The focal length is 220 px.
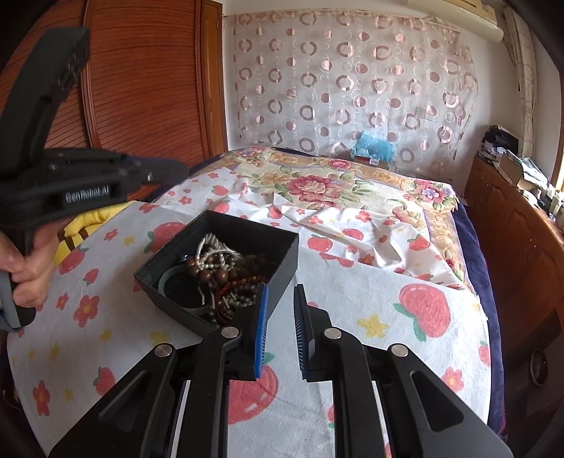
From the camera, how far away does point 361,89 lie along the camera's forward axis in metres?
1.429

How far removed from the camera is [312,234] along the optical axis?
72.2 cm

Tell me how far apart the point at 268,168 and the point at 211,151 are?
43.1 cm

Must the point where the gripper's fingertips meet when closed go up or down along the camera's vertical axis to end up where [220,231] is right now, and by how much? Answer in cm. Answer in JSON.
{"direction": "up", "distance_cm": 4.3}

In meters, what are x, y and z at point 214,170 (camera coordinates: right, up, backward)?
(-0.349, 0.352, -1.072)

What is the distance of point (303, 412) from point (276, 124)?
2.167 metres

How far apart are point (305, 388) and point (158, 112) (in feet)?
3.882

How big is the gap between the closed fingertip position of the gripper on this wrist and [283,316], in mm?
95

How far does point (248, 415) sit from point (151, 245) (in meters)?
0.277

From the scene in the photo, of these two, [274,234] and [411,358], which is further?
[274,234]

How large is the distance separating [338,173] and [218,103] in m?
1.569

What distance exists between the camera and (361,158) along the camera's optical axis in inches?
64.89

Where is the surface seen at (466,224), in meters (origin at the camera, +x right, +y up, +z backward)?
(0.903, 0.063, -0.770)

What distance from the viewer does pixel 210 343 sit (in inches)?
2.71

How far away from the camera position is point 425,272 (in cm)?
47.9

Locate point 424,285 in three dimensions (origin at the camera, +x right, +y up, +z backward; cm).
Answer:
(18.5, -6.2, -23.1)

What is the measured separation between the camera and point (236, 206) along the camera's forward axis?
767 millimetres

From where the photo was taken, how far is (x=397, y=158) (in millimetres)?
1644

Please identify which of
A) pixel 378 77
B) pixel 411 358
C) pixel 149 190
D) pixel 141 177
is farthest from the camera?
pixel 378 77

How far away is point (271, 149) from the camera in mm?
1360

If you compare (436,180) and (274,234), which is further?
(436,180)

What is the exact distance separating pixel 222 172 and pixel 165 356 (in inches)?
43.55

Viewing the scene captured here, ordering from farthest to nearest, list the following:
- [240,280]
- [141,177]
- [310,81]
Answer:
[310,81] > [240,280] > [141,177]

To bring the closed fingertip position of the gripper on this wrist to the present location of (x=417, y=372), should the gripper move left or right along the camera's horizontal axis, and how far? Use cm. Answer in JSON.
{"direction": "right", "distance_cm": 4.6}

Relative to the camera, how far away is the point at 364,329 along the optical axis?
0.196 meters

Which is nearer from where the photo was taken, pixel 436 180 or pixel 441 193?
pixel 441 193

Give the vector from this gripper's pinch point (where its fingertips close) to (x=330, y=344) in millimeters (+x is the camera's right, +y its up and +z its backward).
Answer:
(17, -4, 56)
